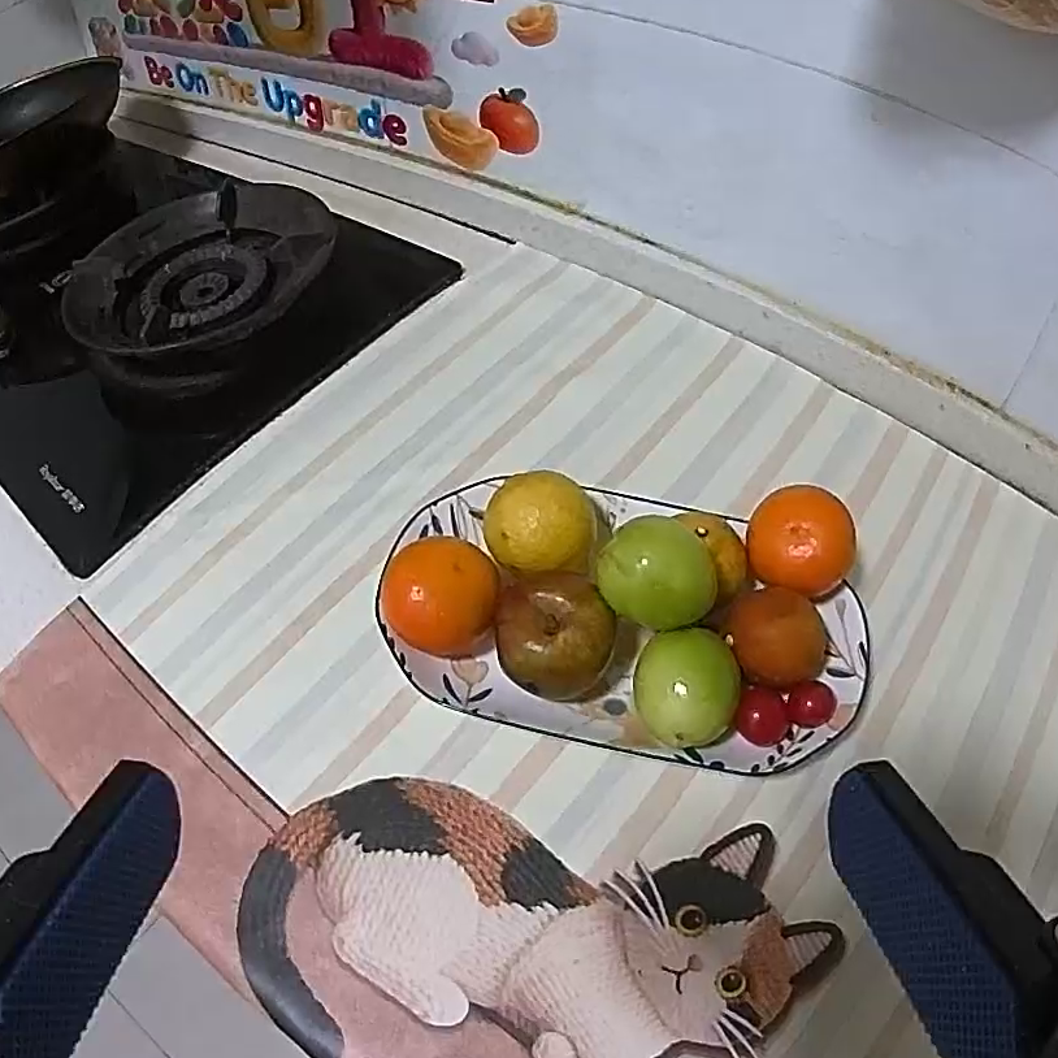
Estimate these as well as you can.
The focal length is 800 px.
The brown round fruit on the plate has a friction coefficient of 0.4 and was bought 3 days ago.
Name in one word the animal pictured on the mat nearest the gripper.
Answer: Cat
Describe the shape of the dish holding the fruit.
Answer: A long oval
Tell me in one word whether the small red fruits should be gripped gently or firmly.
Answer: Gently
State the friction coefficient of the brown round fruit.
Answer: The brown round fruit has a friction coefficient of 0.4.
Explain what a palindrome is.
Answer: A palindrome is a word or phrase that reads the same forwards and backwards.
